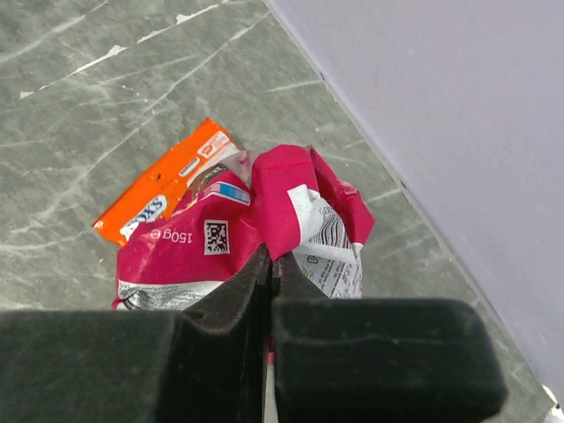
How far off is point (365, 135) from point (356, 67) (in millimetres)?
75

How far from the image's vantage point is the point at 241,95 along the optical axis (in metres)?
0.346

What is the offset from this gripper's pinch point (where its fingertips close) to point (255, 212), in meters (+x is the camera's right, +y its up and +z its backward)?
(-0.012, 0.015, -0.003)

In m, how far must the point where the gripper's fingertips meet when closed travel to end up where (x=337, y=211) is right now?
0.038

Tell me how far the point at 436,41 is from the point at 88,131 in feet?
0.961

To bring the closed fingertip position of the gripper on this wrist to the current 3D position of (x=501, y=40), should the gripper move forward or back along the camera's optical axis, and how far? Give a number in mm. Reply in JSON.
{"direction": "forward", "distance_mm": 77}

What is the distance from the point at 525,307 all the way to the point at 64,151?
0.472 meters

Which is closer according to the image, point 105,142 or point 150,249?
point 150,249

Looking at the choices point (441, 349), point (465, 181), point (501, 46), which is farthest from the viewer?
point (465, 181)

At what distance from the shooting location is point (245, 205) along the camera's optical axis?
15.5 centimetres

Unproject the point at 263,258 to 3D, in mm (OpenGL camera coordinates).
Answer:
(-9, -17, -121)

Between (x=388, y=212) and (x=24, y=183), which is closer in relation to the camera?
(x=24, y=183)

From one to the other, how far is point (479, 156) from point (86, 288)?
34.5cm

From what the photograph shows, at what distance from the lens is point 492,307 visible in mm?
407

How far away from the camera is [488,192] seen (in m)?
0.313

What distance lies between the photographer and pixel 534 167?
26.5 cm

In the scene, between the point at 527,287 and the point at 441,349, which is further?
the point at 527,287

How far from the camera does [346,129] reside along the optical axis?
14.97 inches

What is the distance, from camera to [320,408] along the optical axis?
0.029 metres

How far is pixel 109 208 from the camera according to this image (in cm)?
28.8

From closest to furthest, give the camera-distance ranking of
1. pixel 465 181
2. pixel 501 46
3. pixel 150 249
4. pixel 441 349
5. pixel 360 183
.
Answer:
pixel 441 349, pixel 150 249, pixel 501 46, pixel 465 181, pixel 360 183

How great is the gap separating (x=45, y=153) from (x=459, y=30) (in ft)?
1.094

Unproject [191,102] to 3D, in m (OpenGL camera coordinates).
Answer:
(-0.092, 0.101, -0.328)

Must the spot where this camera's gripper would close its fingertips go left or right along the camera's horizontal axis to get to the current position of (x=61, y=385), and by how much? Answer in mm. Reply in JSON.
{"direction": "left", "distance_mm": 16}

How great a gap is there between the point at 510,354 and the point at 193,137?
433 mm

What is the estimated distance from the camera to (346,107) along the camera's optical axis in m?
0.384

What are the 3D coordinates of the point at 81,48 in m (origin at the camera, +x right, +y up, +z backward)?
(-0.183, 0.142, -0.303)
